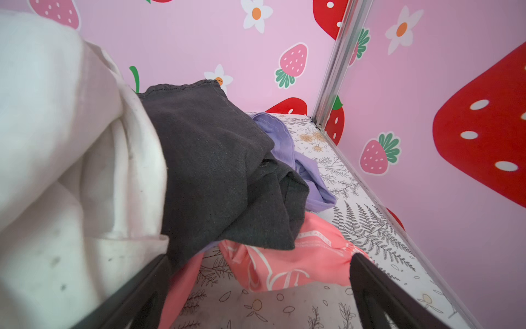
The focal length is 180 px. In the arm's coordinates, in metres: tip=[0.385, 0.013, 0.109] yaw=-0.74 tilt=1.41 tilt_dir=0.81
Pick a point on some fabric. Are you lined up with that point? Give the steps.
Fabric: pixel (236, 195)
Spot straight below the gripper: (241, 328)
Gap right in the picture ≈ -0.016 m
Gap up in the picture ≈ 0.047 m
Picture right, in the arm's axes = (cos(yaw), sin(yaw)) = (cos(-0.74), sin(-0.74)) = (0.738, -0.674)
Picture up, in the arm's axes = (-sin(yaw), cos(yaw)) = (0.674, 0.738)
Move = gap right · picture right + gap up · picture up = -0.016 · (0.738, -0.674) + 0.047 · (0.674, 0.738) = (0.020, 0.045) m
New position = tip + move = (0.385, 0.013) + (0.020, 0.045) = (0.405, 0.058) m
Distance to move = √(0.020² + 0.045²) = 0.049 m
Lined up (within 0.02 m)? 0.049 ≥ 0.02, so no
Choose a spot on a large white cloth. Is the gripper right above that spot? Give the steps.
Large white cloth: pixel (66, 141)
Spot straight below the gripper: (241, 328)
Gap right in the picture ≈ -0.075 m
Gap up in the picture ≈ 0.010 m
Picture right, in the arm's axes = (cos(yaw), sin(yaw)) = (cos(-0.74), sin(-0.74)) = (0.738, -0.674)
Picture up, in the arm's axes = (-sin(yaw), cos(yaw)) = (0.674, 0.738)
Move = gap right · picture right + gap up · picture up = -0.075 · (0.738, -0.674) + 0.010 · (0.674, 0.738) = (-0.049, 0.058) m
New position = tip + move = (0.385, 0.013) + (-0.049, 0.058) = (0.336, 0.071) m
Distance to move = √((-0.049)² + 0.058²) = 0.076 m
Lined up (within 0.02 m)? 0.076 ≥ 0.02, so no
